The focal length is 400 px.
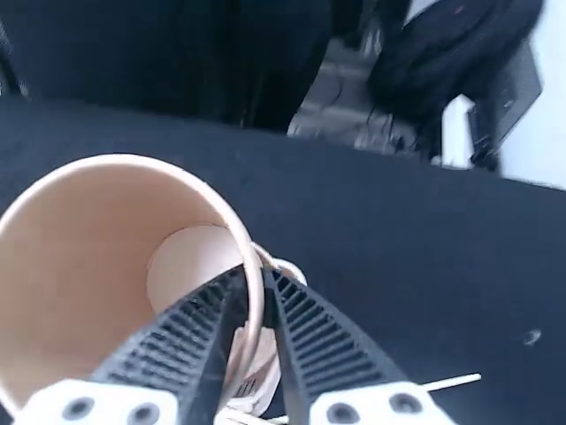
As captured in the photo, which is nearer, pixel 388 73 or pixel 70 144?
pixel 70 144

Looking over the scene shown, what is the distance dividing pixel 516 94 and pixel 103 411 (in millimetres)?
1032

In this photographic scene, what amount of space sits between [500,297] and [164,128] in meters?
0.381

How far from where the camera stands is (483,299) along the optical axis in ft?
1.181

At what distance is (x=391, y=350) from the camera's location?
341 millimetres

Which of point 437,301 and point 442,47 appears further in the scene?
point 442,47

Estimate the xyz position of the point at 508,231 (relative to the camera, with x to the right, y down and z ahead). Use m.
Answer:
(0.222, 0.024, 0.390)

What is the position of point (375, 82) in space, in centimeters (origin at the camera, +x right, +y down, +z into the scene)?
(29.5, -37.7, 122.2)

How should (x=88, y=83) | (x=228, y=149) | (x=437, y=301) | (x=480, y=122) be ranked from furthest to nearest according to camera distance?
1. (x=480, y=122)
2. (x=88, y=83)
3. (x=228, y=149)
4. (x=437, y=301)

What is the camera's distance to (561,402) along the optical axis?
1.050ft

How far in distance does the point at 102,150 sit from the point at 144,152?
47 mm

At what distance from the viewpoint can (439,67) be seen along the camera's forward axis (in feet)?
3.450

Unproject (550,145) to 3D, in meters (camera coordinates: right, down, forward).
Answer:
(0.513, -0.116, 0.758)

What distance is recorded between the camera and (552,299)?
1.175ft

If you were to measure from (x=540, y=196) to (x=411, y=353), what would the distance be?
214 mm

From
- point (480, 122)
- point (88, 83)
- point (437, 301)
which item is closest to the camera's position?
point (437, 301)

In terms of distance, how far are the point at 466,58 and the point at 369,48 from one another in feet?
1.412

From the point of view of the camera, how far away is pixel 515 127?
87.8 centimetres

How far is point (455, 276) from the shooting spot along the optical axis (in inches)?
14.57

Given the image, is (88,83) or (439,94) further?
(439,94)

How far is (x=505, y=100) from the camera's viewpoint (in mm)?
927

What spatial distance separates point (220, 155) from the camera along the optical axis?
1.431 ft

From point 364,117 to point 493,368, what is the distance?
3.282ft
